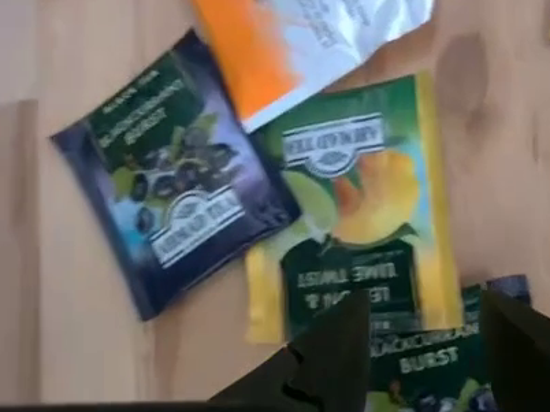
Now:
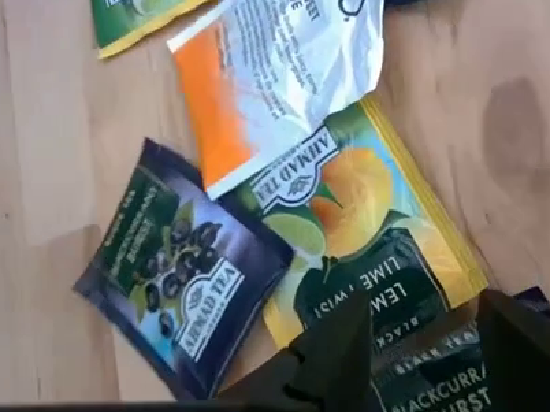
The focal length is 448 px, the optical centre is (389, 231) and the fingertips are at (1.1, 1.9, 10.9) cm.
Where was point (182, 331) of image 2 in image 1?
[160, 235]
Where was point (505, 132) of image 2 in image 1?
[452, 76]
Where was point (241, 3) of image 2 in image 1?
out of view
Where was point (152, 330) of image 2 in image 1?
[126, 218]
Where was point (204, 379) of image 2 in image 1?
[166, 287]
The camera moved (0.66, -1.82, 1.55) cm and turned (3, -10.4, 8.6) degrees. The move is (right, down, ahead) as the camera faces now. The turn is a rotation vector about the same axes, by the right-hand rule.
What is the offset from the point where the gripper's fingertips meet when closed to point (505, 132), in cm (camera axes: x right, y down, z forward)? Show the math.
Match in image 1: (452, 76)
Lens distortion: small
With the camera's turn undone = (452, 76) rotated by (-3, 10.4, -8.6) degrees = (513, 82)
Parallax in y = 82 − 132 = -50 px
Pixels from centre = 82 − 231 = -149 px
Depth = (focal length × move down − pixels from centre × move ahead) ÷ parallax = (448 × (-1.82) − (-149) × 1.55) ÷ (-50) = (-815.36 − (-230.95)) ÷ (-50) = -584.41 ÷ (-50) = 11.7 cm
Right of the camera = (x − centre x) × depth ÷ focal length = (505 − 389) × 11.7 ÷ 448 = 3.0 cm
Down from the camera = (y − centre y) × depth ÷ focal length = (132 − 231) × 11.7 ÷ 448 = -2.6 cm
Offset = (right, down, depth) − fingertips = (3.0, -2.6, 11.7) − (1.1, 1.9, 10.9) = (1.9, -4.5, 0.8) cm
Between the fingers? no
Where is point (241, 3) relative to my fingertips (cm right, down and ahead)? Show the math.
Match in image 1: out of view, so can't triangulate
Depth ≈ 14.3 cm
Right of the camera = (x − centre x) × depth ÷ focal length = (241 − 389) × 14.3 ÷ 448 = -4.7 cm
Down from the camera = (y − centre y) × depth ÷ focal length = (3 − 231) × 14.3 ÷ 448 = -7.3 cm
Offset = (right, down, depth) − fingertips = (-4.7, -7.3, 14.3) − (1.1, 1.9, 10.9) = (-5.8, -9.2, 3.4) cm
Between the fingers? no
